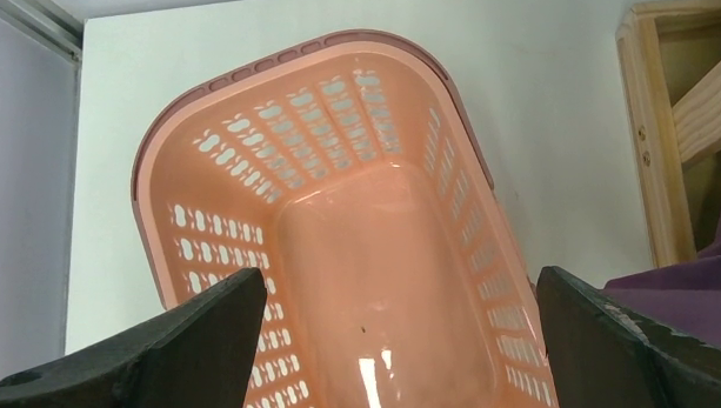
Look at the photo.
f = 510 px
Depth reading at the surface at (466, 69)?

47.0 cm.

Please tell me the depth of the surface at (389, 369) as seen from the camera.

42.7 cm.

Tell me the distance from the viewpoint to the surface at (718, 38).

41.1 cm.

